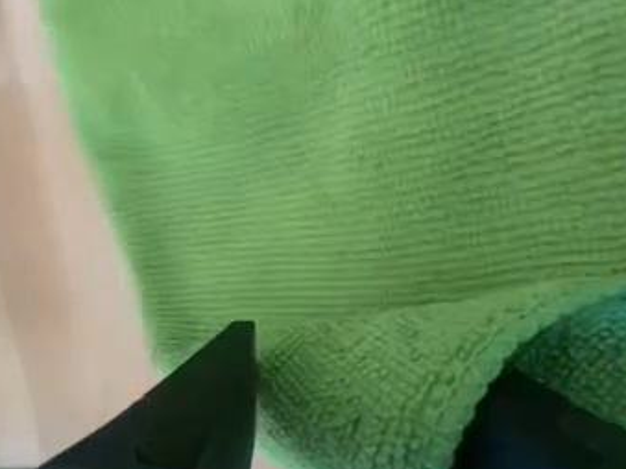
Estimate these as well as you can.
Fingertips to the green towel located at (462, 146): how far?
About 2 inches

